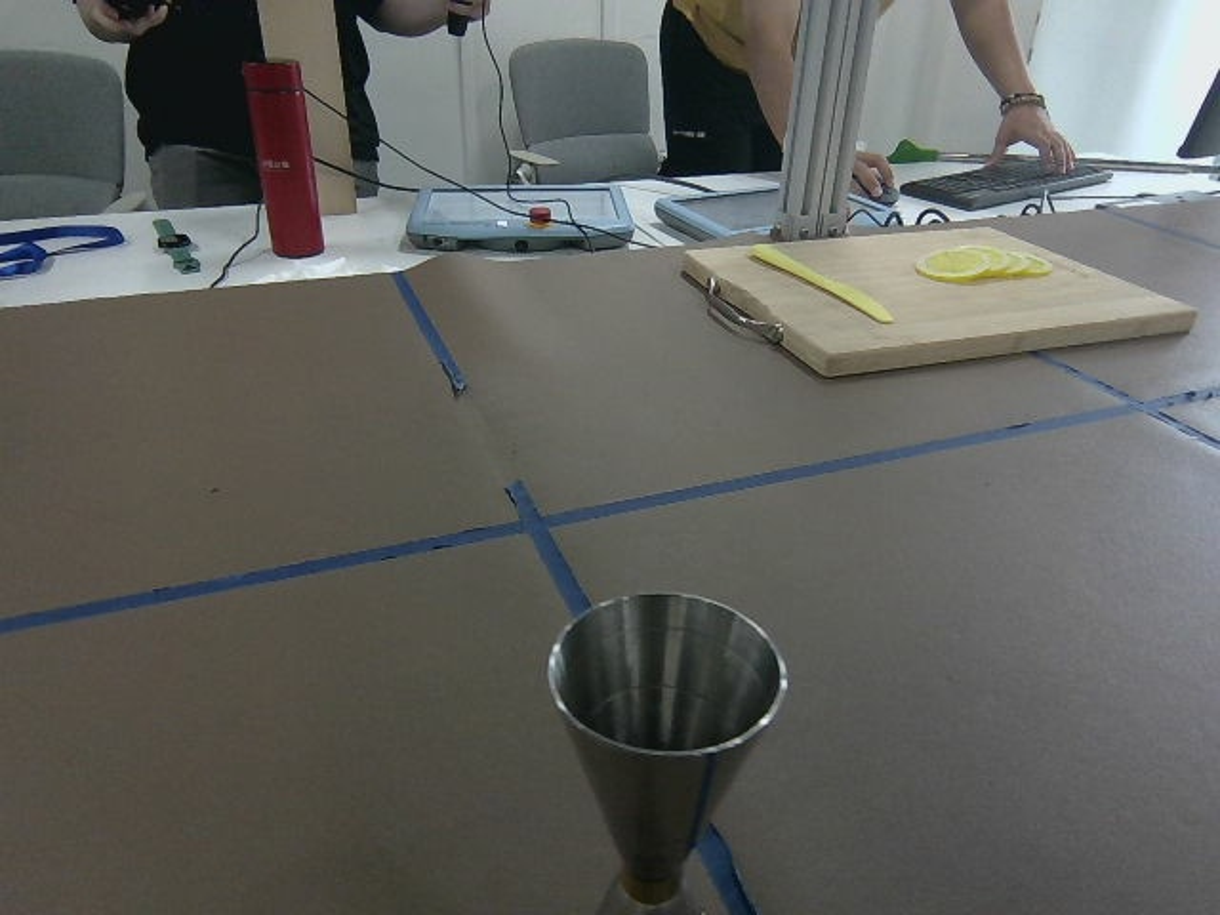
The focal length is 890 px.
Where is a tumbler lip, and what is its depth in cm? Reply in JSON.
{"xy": [557, 649], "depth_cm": 18.4}
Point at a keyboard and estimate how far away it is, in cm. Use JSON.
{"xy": [980, 189], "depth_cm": 144.6}
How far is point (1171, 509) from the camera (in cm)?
45.8
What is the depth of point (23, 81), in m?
1.837
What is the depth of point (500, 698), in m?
0.331
